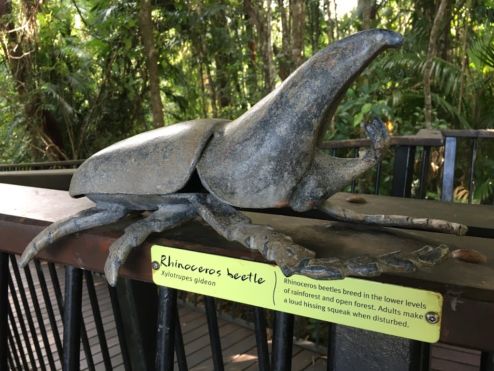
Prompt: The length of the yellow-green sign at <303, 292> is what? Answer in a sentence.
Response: Physically, the yellow-green sign at <303, 292> is about 30.0 centimetres in length.

